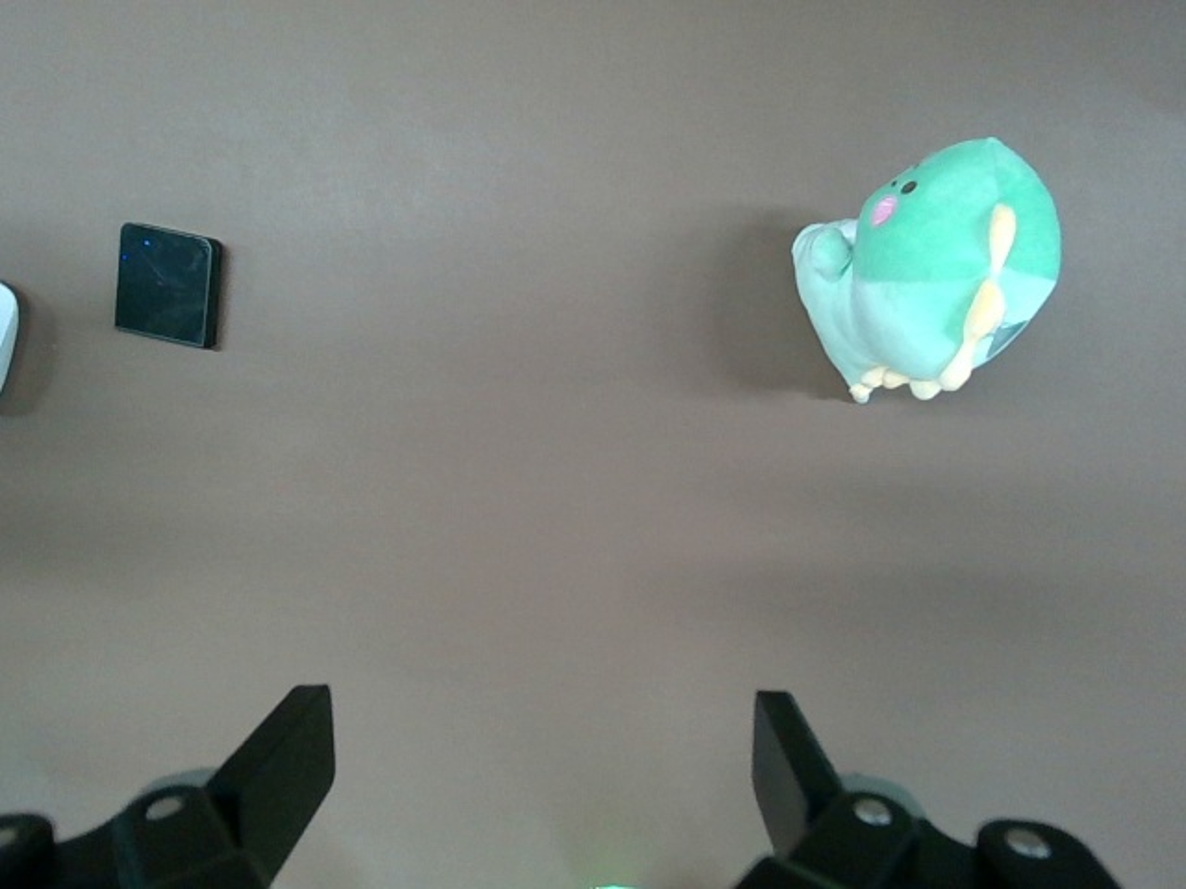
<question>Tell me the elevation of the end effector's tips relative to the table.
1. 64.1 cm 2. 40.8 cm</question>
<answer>2</answer>
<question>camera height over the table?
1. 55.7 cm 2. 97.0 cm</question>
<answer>1</answer>
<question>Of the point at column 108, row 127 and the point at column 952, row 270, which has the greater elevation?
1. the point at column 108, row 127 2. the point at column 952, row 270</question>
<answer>2</answer>
